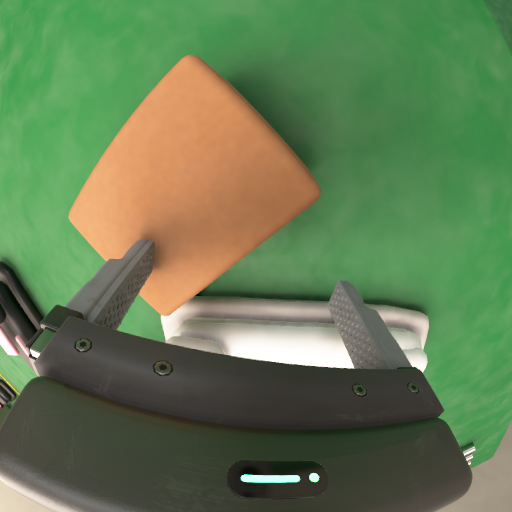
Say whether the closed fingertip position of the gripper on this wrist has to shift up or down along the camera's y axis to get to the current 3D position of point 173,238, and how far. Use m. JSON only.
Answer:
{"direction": "up", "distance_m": 0.021}

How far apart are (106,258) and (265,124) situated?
0.124 m

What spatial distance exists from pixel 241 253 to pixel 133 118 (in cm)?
9.2

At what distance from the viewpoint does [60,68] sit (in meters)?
0.160

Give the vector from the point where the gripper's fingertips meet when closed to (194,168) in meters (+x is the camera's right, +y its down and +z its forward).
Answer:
(-0.024, -0.054, -0.031)

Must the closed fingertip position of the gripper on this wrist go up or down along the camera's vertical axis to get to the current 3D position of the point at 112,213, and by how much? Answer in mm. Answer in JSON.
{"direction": "up", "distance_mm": 36}

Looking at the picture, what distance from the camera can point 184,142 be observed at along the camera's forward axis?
0.115 metres

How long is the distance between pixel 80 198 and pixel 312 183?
135 millimetres

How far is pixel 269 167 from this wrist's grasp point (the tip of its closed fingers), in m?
0.064

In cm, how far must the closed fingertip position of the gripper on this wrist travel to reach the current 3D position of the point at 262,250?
7.4

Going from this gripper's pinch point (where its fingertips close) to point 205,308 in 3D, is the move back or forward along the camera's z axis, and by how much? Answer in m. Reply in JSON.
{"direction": "forward", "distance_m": 0.081}

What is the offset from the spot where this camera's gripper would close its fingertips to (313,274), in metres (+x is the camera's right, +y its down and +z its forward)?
(0.056, 0.005, 0.076)

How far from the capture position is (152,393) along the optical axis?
0.154ft

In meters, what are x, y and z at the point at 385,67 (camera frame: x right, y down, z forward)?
(0.097, -0.141, 0.145)

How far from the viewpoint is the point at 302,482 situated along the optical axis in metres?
0.035

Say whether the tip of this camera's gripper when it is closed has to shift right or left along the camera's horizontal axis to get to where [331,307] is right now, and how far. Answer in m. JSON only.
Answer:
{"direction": "right", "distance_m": 0.052}

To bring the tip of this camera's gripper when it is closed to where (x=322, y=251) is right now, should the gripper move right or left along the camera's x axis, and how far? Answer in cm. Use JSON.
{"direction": "right", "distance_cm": 6.2}

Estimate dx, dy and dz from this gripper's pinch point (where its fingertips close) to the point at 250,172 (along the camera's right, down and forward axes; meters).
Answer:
(0.003, -0.051, -0.033)

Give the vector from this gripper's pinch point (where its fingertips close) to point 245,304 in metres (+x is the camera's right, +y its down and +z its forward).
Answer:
(-0.004, 0.031, 0.079)

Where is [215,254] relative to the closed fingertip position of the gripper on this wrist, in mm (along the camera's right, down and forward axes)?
(-16, -13, -12)
